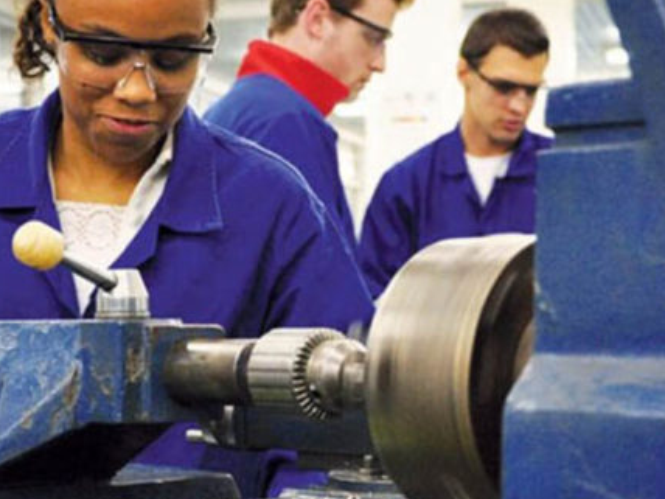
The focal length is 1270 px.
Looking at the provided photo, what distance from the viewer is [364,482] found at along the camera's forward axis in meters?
1.00

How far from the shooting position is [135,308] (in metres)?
0.88

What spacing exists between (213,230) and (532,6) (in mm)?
6308

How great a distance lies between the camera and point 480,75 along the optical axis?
288 centimetres

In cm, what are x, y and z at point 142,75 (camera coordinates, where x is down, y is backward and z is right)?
(-18, -133, -20)

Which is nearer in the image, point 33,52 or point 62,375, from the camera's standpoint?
point 62,375

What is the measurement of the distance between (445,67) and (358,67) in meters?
2.56

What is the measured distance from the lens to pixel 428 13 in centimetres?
508

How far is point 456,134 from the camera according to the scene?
9.58 feet

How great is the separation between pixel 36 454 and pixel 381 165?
405 centimetres

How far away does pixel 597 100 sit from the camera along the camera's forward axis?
570mm

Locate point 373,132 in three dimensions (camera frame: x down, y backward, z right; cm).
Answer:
(-47, -508, 17)

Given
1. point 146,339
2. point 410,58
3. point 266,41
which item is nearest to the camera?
point 146,339

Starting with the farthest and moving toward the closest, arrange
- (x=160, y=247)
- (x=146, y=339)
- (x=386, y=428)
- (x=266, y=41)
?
(x=266, y=41), (x=160, y=247), (x=146, y=339), (x=386, y=428)

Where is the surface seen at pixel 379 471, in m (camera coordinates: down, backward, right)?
(0.18, -1.03, 0.04)

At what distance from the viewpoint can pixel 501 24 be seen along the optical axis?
2.92 m

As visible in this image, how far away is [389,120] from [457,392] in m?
4.44

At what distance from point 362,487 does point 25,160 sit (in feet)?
2.06

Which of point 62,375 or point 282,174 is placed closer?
point 62,375

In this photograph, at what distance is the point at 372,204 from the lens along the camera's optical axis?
2843 millimetres

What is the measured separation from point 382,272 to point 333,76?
51 cm

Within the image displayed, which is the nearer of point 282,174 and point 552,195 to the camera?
point 552,195

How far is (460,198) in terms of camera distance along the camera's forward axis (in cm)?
284
